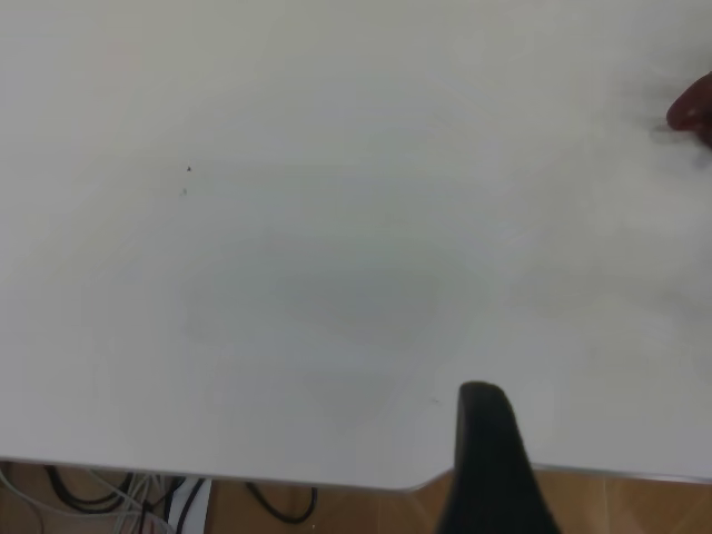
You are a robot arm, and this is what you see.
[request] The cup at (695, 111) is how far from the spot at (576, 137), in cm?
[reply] The Euclidean distance from the spot at (576, 137) to the cup at (695, 111) measures 9 cm.
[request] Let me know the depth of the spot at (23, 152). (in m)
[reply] The spot at (23, 152) lies at roughly 0.55 m from the camera.
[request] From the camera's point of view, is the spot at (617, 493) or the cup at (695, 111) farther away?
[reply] Depth comparison of the cup at (695, 111) and the spot at (617, 493): the farther is the spot at (617, 493).
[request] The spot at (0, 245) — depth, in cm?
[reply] Looking through the camera, the spot at (0, 245) is about 51 cm away.
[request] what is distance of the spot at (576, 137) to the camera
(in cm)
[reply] Relative to the camera, the spot at (576, 137) sits at a depth of 58 cm.
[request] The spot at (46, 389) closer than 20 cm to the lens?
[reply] no
